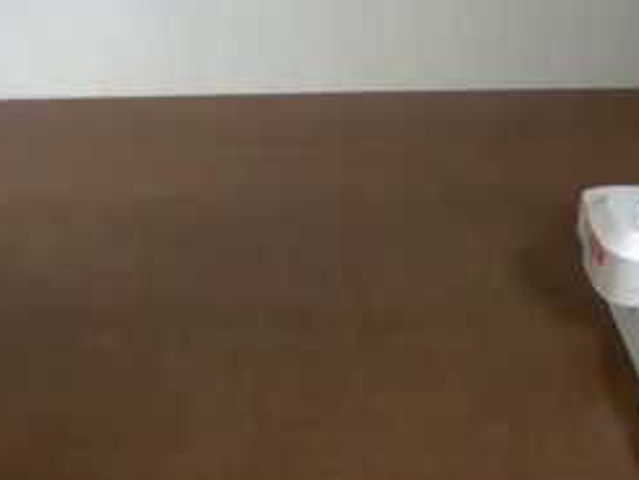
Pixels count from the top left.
Prompt: Of point (585, 465) and point (530, 343), which lies nearer to the camera?
Response: I'd say point (585, 465).

Prompt: is the camera less than 20 cm away from point (496, 207)
Response: no

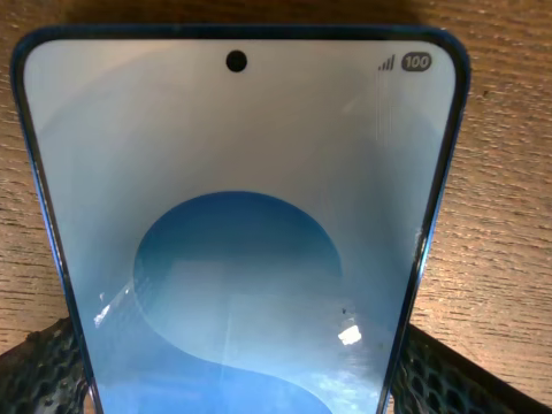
Prompt: Of point (7, 47) and point (454, 321), which lies nearer to the camera?
Response: I'd say point (7, 47).

Prompt: is the camera less than 4 cm away from point (54, 389)
Response: no

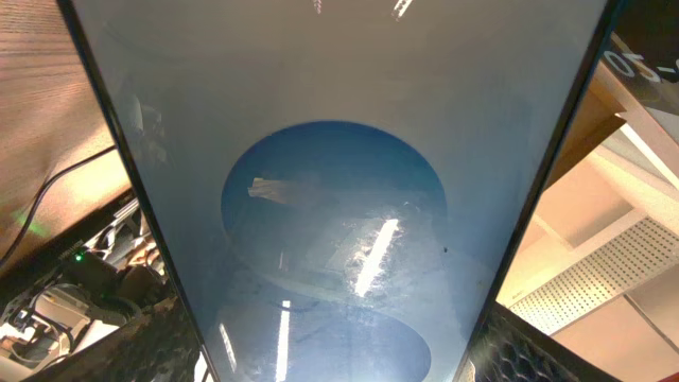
Prompt: Of point (393, 282) and point (641, 108), which lies nearer to the camera?
Response: I'd say point (393, 282).

Prompt: is the camera less than 10 cm away from point (132, 336)
Response: yes

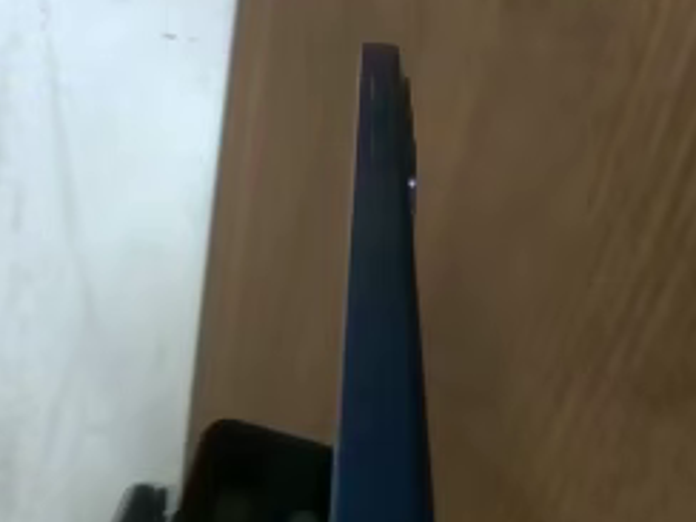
Prompt: Of point (101, 89) and point (226, 223), which lies nearer to the camera?
Response: I'd say point (101, 89).

Prompt: is the camera less than 30 cm away from point (38, 263)
Response: no

